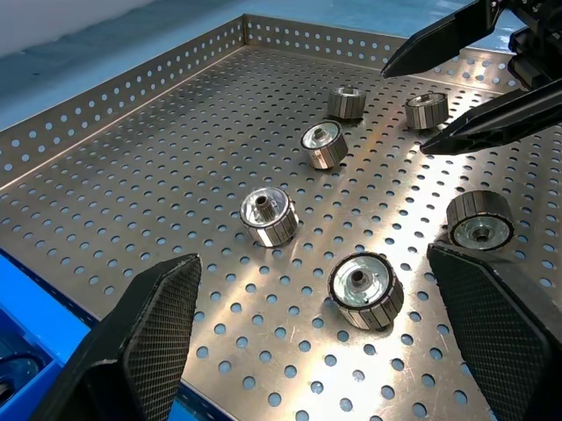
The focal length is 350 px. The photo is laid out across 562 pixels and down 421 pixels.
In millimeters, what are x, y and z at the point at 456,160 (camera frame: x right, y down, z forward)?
(148, -45, 292)

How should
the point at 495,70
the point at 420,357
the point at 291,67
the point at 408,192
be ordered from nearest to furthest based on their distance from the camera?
the point at 420,357
the point at 408,192
the point at 495,70
the point at 291,67

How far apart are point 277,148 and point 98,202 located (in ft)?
0.510

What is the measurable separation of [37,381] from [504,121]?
0.790ft

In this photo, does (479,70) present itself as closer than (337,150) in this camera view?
No

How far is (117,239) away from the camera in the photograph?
0.247 m

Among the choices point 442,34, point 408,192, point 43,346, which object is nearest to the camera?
point 43,346

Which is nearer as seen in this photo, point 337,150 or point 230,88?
point 337,150

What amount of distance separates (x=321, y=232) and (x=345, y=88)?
0.165m

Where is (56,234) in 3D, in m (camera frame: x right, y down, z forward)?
(-0.164, 0.015, 0.250)

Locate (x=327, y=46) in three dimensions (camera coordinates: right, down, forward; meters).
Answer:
(0.057, -0.211, 0.432)

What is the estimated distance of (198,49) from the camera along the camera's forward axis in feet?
1.376

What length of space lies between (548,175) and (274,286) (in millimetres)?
236

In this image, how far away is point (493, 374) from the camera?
0.073 metres

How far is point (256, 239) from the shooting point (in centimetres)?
23.5

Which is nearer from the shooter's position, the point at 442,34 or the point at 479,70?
the point at 442,34

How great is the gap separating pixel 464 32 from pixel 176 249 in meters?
0.238

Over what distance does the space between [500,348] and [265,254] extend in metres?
0.171

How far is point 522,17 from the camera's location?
0.633ft

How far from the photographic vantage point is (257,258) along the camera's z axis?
231 mm

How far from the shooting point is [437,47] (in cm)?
22.8

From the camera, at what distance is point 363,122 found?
0.340 meters

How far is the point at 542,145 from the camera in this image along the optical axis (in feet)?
0.986
